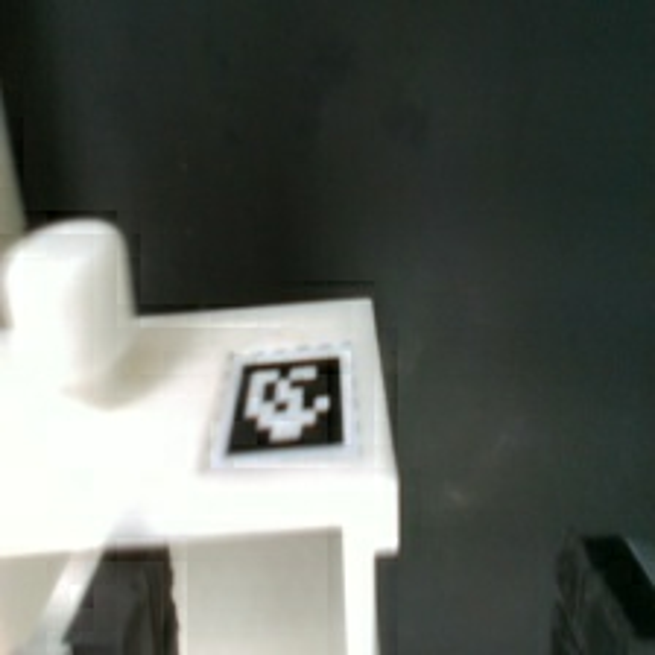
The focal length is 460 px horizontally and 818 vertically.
Q: Of the two, point (x=16, y=548) and point (x=562, y=261), which is closest to the camera?
[1] point (x=562, y=261)
[2] point (x=16, y=548)
A: 2
Q: Of the two, point (x=542, y=51) and point (x=603, y=489), which is closest to the camera?
[1] point (x=542, y=51)
[2] point (x=603, y=489)
A: 1
Q: Of the two, point (x=358, y=375) and point (x=211, y=273), which is closest to the camera?
[1] point (x=211, y=273)
[2] point (x=358, y=375)
A: 2
Q: How far off is point (x=498, y=375) from whoever took this picture?
[1] 7 inches
[2] 13 inches
A: 1
Q: Between point (x=16, y=548) and point (x=211, y=273), how far is it?
[1] 4 inches
[2] 2 inches
[3] 7 inches
A: 1
